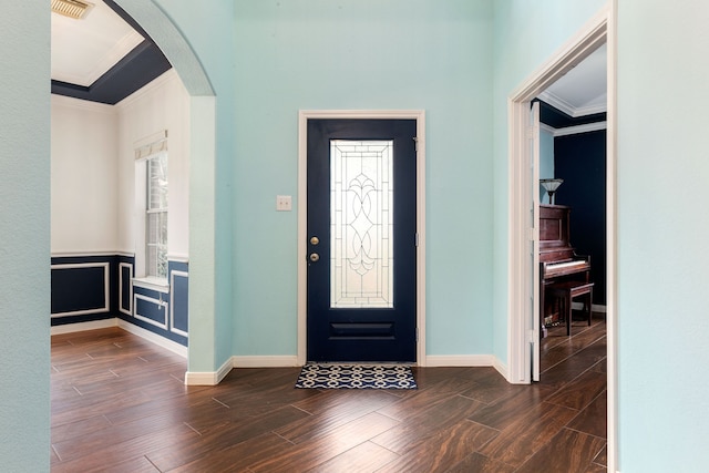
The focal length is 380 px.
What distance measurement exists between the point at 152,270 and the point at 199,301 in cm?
196

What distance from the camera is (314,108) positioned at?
312 centimetres

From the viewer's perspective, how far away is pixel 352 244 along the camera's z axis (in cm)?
315

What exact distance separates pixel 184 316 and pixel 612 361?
10.5 feet

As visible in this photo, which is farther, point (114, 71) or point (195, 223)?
point (114, 71)

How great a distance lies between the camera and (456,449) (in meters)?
1.91

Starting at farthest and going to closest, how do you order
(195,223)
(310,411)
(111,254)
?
(111,254), (195,223), (310,411)

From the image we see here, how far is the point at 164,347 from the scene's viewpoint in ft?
12.2

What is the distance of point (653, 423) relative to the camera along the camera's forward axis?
143cm

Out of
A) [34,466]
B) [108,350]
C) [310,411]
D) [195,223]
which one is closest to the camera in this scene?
[34,466]

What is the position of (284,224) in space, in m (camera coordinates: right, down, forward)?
(-0.58, -0.10, 3.12)

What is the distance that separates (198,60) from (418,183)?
71.4 inches

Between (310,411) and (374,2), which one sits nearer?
(310,411)

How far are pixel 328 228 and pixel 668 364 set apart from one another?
2268mm

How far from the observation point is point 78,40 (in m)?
3.41

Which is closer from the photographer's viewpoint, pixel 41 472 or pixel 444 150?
pixel 41 472

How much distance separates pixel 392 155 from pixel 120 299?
12.1 ft

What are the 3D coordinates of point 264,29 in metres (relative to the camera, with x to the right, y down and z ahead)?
(-0.74, -1.69, 3.10)

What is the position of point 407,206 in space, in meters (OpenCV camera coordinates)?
(0.43, -0.25, 3.12)

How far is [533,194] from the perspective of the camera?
9.12 feet

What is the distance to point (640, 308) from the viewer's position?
1.49 m

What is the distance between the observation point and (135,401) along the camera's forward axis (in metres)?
2.50

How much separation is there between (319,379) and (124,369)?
1.66 m
